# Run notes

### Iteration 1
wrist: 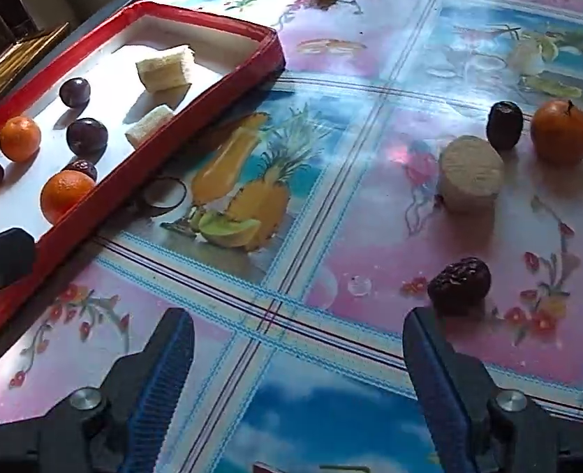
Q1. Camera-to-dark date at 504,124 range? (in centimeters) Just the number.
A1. 18

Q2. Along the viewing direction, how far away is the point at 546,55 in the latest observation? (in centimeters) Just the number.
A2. 23

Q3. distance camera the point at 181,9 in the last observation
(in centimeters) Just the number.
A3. 31


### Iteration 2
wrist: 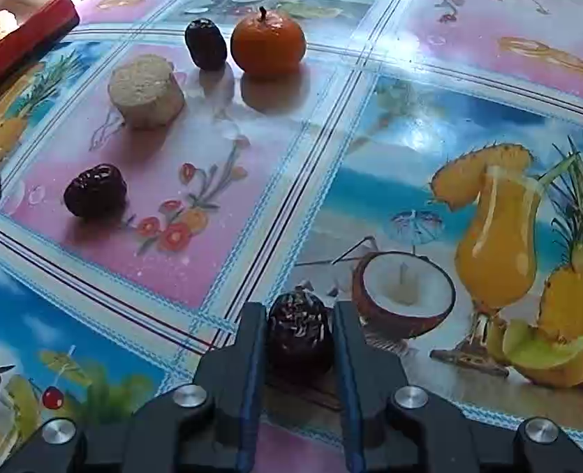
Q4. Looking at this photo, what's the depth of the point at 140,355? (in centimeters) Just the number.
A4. 13

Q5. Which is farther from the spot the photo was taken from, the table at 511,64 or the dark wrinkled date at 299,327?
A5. table

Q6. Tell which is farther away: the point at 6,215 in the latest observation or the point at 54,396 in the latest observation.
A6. point at 6,215 in the latest observation

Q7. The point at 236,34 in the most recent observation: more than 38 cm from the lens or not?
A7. no


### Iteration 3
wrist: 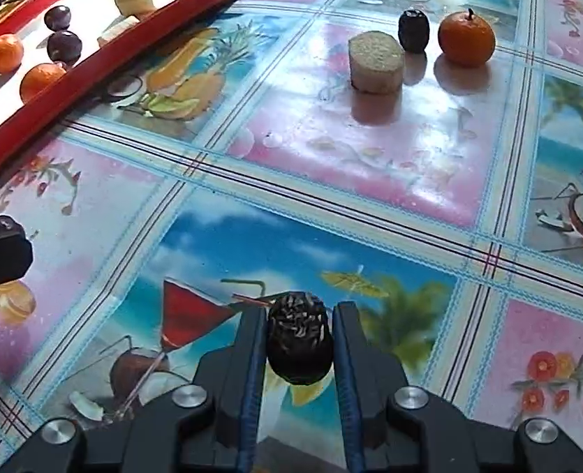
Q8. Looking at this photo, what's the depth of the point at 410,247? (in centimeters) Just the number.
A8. 16

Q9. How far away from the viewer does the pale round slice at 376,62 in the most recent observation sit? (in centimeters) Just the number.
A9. 20


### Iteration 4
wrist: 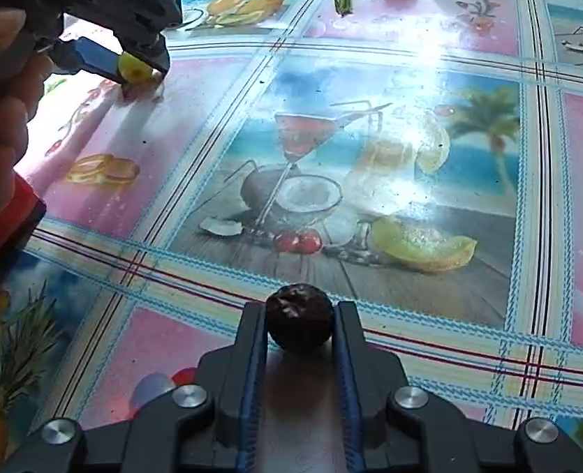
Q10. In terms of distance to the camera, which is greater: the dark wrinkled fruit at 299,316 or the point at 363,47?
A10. point at 363,47

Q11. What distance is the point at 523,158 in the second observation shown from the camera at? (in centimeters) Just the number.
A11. 15

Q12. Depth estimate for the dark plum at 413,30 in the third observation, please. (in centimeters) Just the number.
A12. 21

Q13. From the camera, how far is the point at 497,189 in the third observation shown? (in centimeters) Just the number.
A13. 17

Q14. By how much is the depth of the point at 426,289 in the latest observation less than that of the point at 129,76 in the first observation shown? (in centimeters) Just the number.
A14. 19

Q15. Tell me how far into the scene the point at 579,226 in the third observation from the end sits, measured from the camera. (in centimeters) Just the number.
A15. 13

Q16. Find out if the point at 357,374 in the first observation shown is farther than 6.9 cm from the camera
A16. yes

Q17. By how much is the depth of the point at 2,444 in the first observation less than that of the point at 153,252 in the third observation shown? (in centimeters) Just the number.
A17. 12

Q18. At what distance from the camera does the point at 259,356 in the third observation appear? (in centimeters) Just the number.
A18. 9

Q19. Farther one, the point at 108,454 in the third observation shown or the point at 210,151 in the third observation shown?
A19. point at 210,151 in the third observation shown

